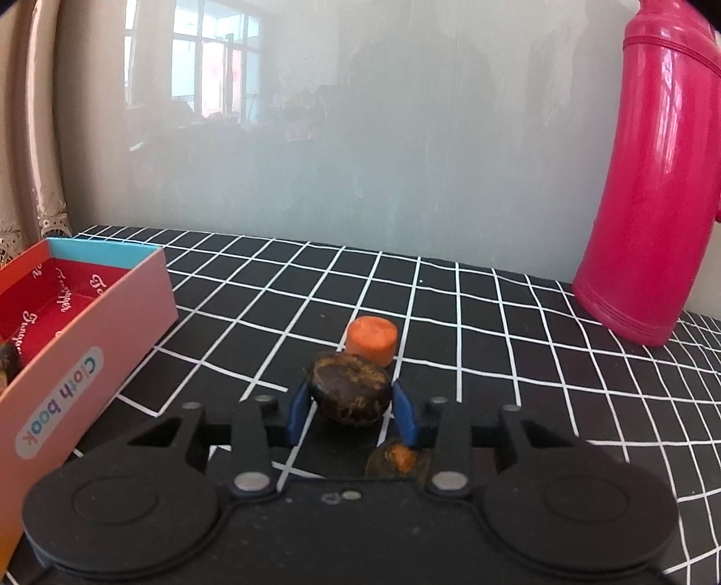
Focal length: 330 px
Need depth of the surface at [481, 175] from the camera.

I'd say 314 mm.

Between the checked cloth at [496, 324] and the dark brown fruit at [349, 388], how far is it?

Roughly 158 mm.

Give me the depth of the checked cloth at [496, 324].

Its depth is about 248 mm.

camera to the dark brown fruit at [349, 388] distance pls

Its depth is about 141 mm.

